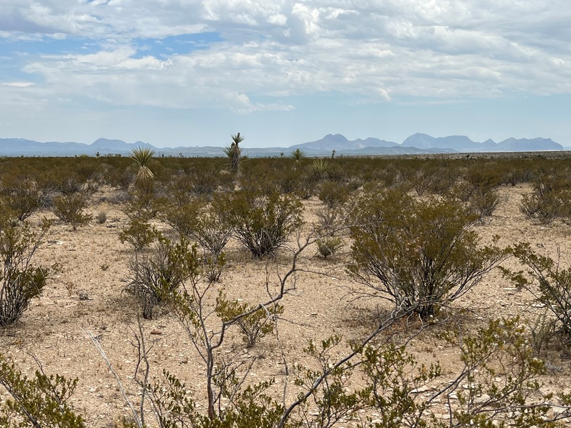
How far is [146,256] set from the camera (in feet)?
35.5

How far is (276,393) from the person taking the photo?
537 cm

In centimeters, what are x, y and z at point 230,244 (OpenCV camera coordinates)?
(-148, 82, 1357)

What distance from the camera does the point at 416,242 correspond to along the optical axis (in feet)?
22.6

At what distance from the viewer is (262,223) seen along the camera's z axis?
11.7 metres

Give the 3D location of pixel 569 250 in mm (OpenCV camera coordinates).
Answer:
(6695, 851, 11706)

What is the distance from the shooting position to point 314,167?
25.7m

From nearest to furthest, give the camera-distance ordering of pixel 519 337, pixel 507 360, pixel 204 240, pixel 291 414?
pixel 519 337 → pixel 291 414 → pixel 507 360 → pixel 204 240

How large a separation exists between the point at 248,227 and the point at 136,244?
269 centimetres

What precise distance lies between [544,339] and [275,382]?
3478mm

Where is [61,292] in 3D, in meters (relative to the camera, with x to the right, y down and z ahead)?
(-4.01, 1.40, 9.04)

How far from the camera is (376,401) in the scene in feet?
9.56

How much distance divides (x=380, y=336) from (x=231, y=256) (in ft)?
18.9

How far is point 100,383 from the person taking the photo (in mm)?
5674

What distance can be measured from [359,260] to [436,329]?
162cm

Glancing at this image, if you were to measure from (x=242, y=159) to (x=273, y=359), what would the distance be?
22.8 metres

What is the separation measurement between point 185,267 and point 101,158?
32062 mm

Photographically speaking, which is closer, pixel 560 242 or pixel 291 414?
pixel 291 414

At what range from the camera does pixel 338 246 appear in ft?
39.8

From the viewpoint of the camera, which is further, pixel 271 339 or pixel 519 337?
pixel 271 339

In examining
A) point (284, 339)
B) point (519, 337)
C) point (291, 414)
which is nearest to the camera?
point (519, 337)

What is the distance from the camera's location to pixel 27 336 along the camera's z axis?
698cm
